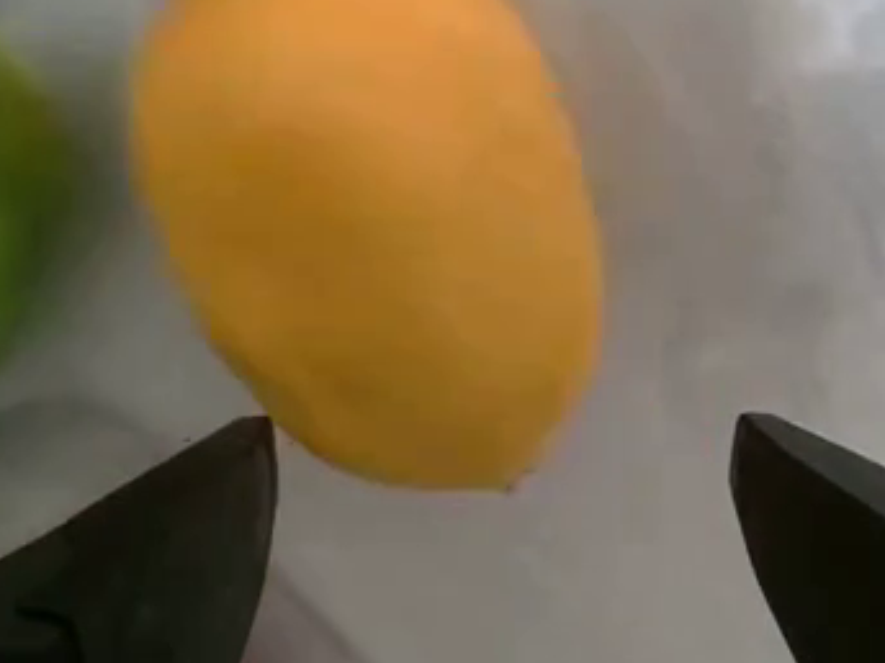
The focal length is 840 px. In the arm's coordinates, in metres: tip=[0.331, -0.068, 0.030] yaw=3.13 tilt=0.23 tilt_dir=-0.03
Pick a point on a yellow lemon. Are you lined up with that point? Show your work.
Yellow lemon: at (356, 150)
Where the gripper would land: (542, 340)
Error right in the picture ~ -0.018 m
Error up in the picture ~ 0.040 m
Picture right, in the arm's axes = (cos(yaw), sin(yaw)) = (cos(3.13), sin(3.13)) = (-1.000, 0.012)
Picture up, in the arm's axes = (-sin(yaw), cos(yaw)) = (-0.012, -1.000)
Move = error right * picture right + error up * picture up = -0.018 * (-1.000, 0.012) + 0.040 * (-0.012, -1.000) = (0.018, -0.040) m
Goal = tip + move = (0.331, -0.068) + (0.018, -0.040) = (0.349, -0.108) m
Length of the move = sqrt(0.018**2 + (-0.040)**2) = 0.044 m
Lined up (within 0.02 m)? 0.044 >= 0.02, so no
